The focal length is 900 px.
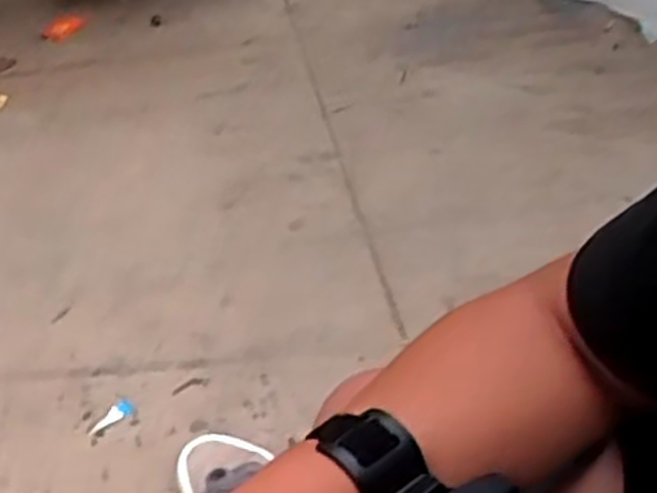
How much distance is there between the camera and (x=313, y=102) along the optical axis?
1.508 metres

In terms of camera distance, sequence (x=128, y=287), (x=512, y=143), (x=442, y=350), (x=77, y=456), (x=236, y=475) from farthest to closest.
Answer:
(x=512, y=143)
(x=128, y=287)
(x=77, y=456)
(x=236, y=475)
(x=442, y=350)

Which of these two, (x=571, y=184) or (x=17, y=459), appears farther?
(x=571, y=184)

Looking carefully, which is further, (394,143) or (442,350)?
(394,143)

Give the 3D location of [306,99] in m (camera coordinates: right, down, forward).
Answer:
(-0.037, -0.247, 1.518)

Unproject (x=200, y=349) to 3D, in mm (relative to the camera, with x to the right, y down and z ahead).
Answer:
(-165, 133, 1176)

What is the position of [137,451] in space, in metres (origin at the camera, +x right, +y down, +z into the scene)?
(-0.226, 0.243, 1.082)

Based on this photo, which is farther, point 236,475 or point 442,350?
point 236,475

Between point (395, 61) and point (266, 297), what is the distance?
568 mm

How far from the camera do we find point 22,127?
1.556m

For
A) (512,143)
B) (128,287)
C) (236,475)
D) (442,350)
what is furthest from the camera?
(512,143)

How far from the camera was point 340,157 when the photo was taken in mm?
1413

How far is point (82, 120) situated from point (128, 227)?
32.9cm

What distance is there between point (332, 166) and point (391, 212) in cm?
13.0

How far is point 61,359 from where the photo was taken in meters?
1.189

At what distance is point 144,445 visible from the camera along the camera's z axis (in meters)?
1.087

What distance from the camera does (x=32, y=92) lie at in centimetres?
162.1

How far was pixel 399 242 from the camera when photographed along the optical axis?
1297 millimetres

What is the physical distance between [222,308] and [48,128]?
55.2cm

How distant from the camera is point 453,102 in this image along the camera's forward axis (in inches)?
58.97

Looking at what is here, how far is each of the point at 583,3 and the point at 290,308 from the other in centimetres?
90.5

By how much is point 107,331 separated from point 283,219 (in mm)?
297

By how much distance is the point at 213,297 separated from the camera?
4.048 feet
